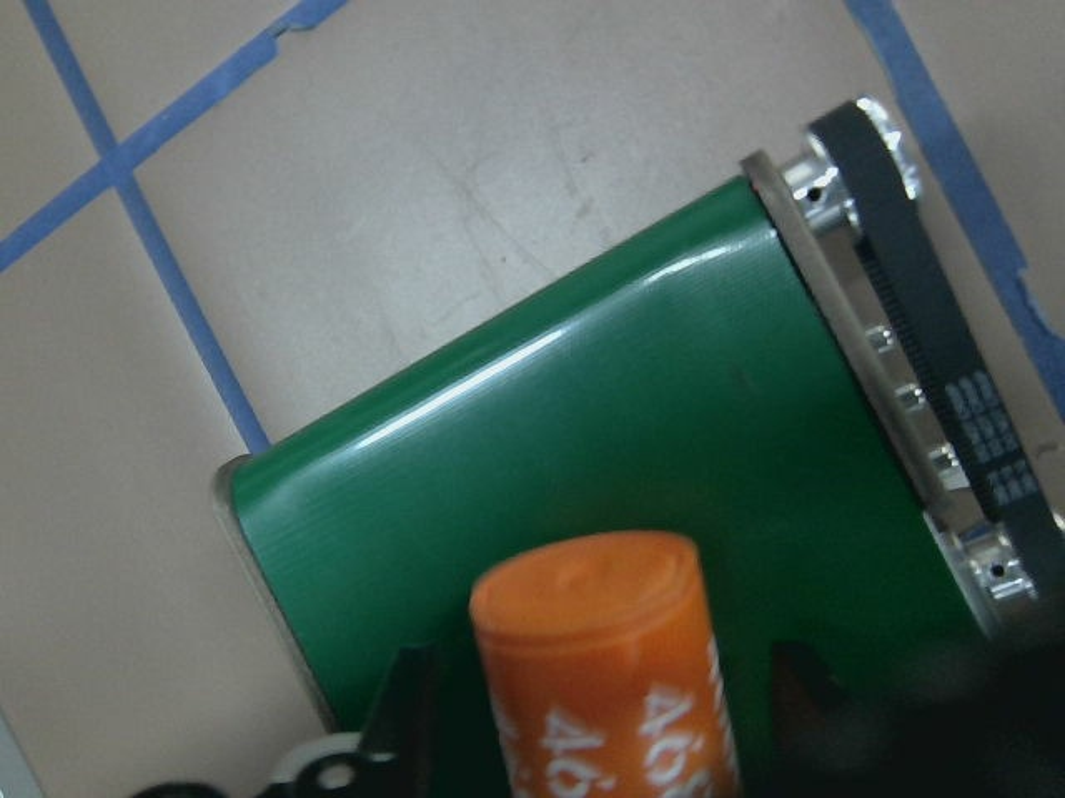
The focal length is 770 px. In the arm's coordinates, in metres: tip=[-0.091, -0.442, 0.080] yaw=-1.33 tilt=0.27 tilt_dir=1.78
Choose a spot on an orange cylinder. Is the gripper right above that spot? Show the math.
Orange cylinder: at (596, 647)
Spot straight below the gripper: (596, 678)
Error right in the image ≈ 0.006 m
Error up in the image ≈ 0.018 m
Image right, in the arm's axes = (cos(yaw), sin(yaw)) = (cos(-1.33), sin(-1.33)) = (0.238, -0.971)
Image up, in the arm's axes = (-sin(yaw), cos(yaw)) = (0.971, 0.238)
Move = error right × image right + error up × image up = 0.006 × (0.238, -0.971) + 0.018 × (0.971, 0.238) = (0.019, -0.002) m
Target = tip + move = (-0.091, -0.442) + (0.019, -0.002) = (-0.072, -0.444) m
Distance to move = √(0.019² + (-0.002)²) = 0.019 m
Lined up (within 0.02 m)? 0.019 < 0.02, so yes
